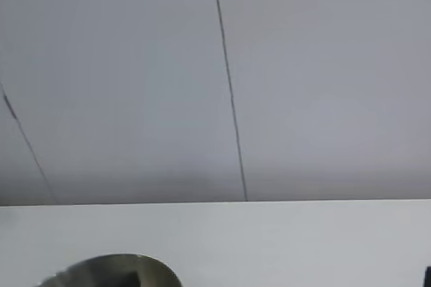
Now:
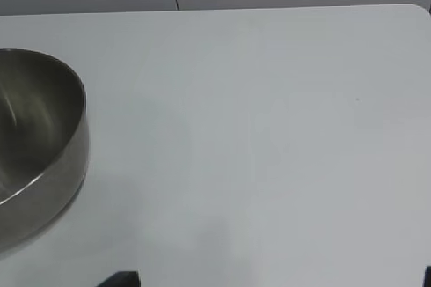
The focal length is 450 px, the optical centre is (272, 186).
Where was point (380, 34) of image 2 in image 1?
[411, 232]
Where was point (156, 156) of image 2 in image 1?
out of view
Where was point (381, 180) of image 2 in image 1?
out of view
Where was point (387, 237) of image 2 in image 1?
out of view
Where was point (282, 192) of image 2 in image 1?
out of view
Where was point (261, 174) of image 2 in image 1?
out of view
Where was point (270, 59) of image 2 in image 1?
[320, 255]
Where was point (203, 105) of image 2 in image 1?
out of view
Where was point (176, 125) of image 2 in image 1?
out of view
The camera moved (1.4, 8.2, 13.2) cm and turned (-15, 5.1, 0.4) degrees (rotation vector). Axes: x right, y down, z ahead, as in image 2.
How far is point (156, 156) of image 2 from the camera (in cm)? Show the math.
Match in image 1: out of view, so can't triangulate
Depth by eye ≈ 46.8 cm
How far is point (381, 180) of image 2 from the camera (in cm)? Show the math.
Match in image 1: out of view, so can't triangulate
Depth by eye ≈ 44.6 cm
